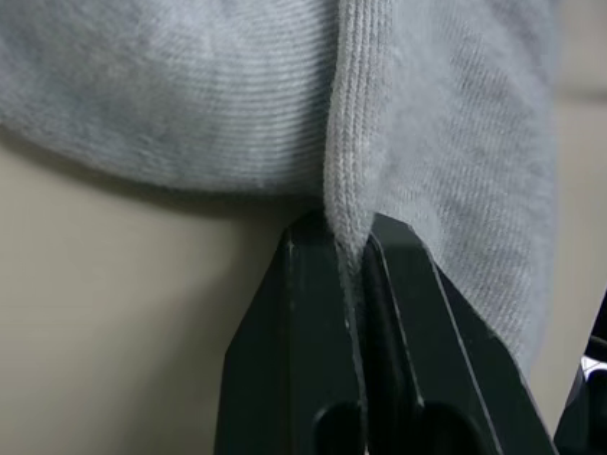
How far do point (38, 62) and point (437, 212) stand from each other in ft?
0.245

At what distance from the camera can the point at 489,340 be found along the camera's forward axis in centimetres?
6.8

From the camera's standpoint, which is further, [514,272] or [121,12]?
[514,272]

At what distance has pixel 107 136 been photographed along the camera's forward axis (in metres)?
0.075

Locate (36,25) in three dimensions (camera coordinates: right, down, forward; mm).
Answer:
(-32, -24, 64)

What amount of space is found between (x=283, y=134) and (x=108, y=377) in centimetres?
4.3

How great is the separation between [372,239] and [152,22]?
0.133ft

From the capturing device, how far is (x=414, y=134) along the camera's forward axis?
0.338ft

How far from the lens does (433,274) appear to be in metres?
0.074

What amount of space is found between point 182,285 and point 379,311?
34 mm

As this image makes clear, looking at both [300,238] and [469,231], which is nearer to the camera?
[300,238]

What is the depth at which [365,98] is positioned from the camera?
8.2 cm

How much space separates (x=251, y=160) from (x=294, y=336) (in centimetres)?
2.7

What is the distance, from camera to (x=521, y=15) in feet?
0.442

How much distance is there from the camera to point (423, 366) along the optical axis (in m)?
0.063

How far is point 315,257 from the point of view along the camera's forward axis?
0.074m

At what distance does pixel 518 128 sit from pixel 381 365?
0.078 m

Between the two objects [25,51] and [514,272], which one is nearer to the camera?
[25,51]

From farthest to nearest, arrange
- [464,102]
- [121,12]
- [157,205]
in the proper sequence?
1. [464,102]
2. [157,205]
3. [121,12]

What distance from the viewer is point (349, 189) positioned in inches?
3.16

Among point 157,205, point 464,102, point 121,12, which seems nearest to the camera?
point 121,12

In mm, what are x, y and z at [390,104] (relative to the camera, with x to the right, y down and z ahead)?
(13, -19, 86)

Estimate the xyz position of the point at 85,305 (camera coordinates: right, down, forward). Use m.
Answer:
(-0.031, 0.011, 0.080)
